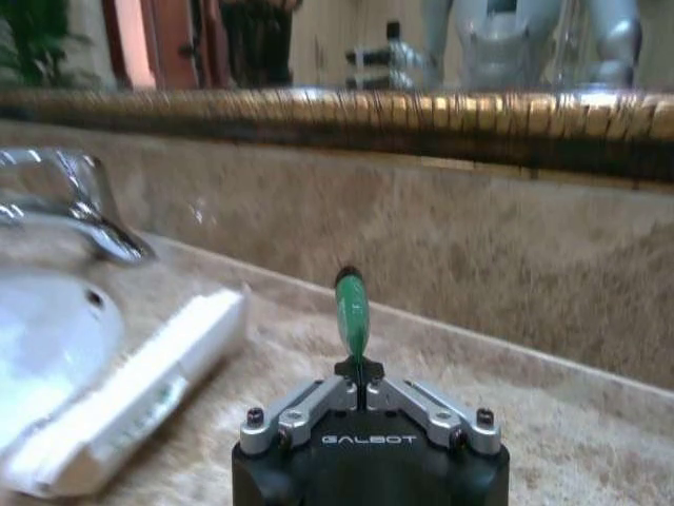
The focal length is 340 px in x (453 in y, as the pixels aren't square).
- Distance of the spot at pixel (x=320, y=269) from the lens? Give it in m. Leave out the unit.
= 0.43
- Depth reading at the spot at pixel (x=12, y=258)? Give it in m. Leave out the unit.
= 0.56
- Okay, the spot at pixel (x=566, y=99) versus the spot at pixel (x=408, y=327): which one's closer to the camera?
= spot at pixel (x=566, y=99)
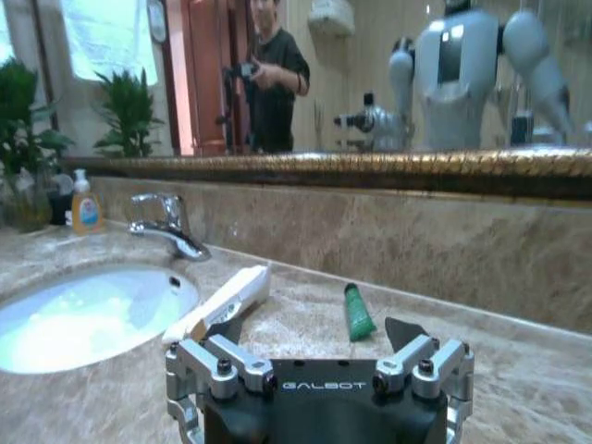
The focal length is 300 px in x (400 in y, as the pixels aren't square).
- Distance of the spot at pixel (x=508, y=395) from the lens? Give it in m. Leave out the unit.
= 0.32
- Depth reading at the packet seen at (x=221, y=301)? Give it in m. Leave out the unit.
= 0.43
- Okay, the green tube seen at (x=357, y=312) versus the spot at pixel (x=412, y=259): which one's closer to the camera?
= green tube seen at (x=357, y=312)
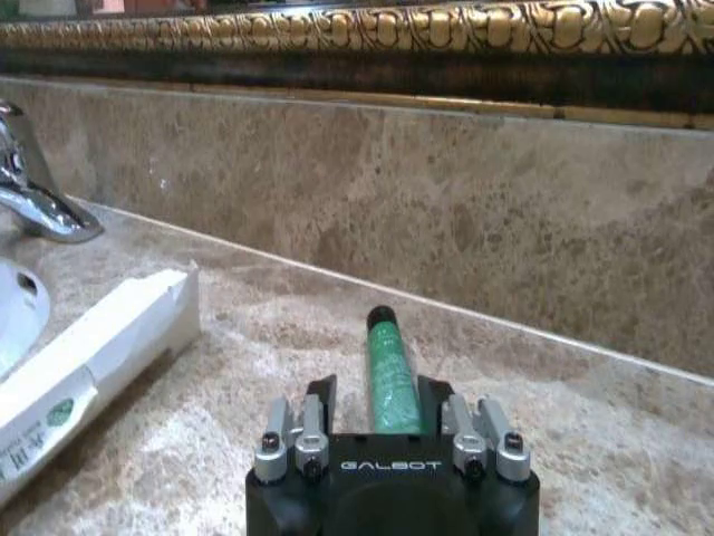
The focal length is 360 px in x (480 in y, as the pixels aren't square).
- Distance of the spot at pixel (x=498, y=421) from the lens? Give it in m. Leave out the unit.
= 0.15
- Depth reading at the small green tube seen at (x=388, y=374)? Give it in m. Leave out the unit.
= 0.23
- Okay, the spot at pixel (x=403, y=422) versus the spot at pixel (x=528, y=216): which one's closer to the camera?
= spot at pixel (x=403, y=422)
